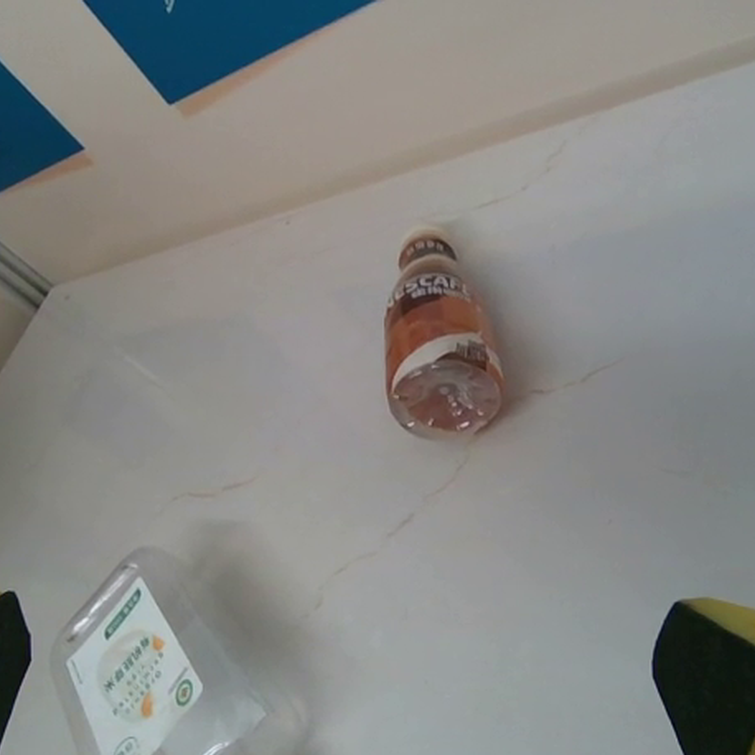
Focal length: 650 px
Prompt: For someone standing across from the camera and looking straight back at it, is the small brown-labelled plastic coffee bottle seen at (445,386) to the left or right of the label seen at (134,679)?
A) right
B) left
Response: B) left

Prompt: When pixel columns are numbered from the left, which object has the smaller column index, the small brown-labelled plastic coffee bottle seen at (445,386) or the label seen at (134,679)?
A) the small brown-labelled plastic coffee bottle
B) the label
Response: B) the label

